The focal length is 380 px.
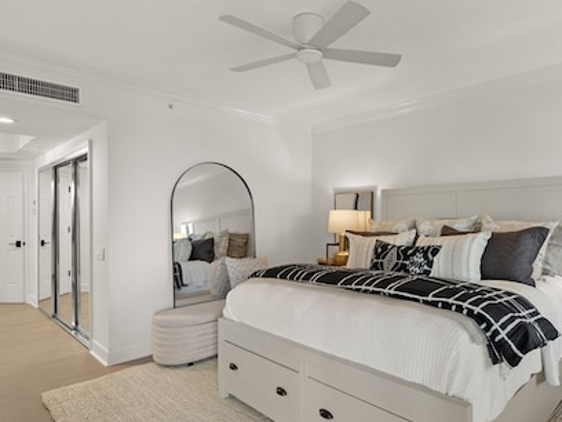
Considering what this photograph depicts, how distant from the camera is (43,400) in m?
3.08

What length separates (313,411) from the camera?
6.84 feet

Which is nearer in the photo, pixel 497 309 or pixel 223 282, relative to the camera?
pixel 497 309

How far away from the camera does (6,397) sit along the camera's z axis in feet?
10.4

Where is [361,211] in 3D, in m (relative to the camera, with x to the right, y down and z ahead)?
(0.94, 0.01, 4.33)

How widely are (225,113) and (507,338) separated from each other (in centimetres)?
380

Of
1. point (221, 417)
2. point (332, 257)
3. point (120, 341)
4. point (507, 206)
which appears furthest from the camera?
point (332, 257)

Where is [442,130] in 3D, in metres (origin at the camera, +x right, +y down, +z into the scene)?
(1.70, -0.84, 3.83)

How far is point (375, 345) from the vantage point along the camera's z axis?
1.80m

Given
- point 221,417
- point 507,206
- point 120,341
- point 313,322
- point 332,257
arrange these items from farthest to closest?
point 332,257 → point 120,341 → point 507,206 → point 221,417 → point 313,322

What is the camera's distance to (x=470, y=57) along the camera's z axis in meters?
2.97

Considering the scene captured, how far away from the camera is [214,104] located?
14.6 ft

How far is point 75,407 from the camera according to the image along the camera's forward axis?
2.94 meters

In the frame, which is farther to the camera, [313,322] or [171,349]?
[171,349]

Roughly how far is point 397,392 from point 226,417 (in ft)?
4.67

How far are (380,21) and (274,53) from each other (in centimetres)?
91

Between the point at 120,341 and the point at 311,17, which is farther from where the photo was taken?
the point at 120,341

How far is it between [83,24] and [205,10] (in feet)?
2.86

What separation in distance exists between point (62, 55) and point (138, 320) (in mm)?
2341

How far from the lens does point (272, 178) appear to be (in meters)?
4.97

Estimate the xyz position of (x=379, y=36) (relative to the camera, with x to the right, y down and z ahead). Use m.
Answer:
(0.72, -1.24, 2.72)

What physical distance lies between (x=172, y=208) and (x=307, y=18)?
244 cm

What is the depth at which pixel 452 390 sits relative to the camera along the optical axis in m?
1.47
